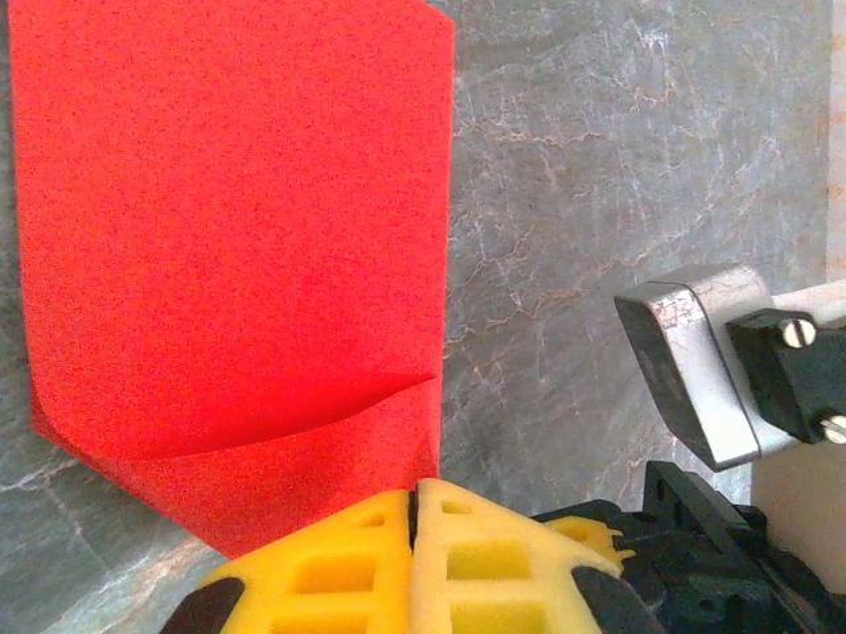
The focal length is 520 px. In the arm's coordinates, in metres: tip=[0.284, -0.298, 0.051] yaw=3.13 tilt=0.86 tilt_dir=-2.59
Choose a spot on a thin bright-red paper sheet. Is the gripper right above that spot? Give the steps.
Thin bright-red paper sheet: pixel (225, 226)
Where the gripper would land: (326, 470)
Offset right in the picture ≈ -0.020 m
Offset up in the picture ≈ 0.053 m
Picture right, in the arm's axes = (cos(yaw), sin(yaw)) = (cos(3.13), sin(3.13)) = (-1.000, 0.012)
Picture up, in the arm's axes = (-sin(yaw), cos(yaw)) = (-0.012, -1.000)
Move = offset right × picture right + offset up × picture up = -0.020 × (-1.000, 0.012) + 0.053 × (-0.012, -1.000) = (0.019, -0.053) m
Target = tip + move = (0.284, -0.298) + (0.019, -0.053) = (0.303, -0.351) m
Length of the move = √(0.019² + (-0.053)²) = 0.056 m
Lined up (within 0.02 m)? 0.056 ≥ 0.02, so no
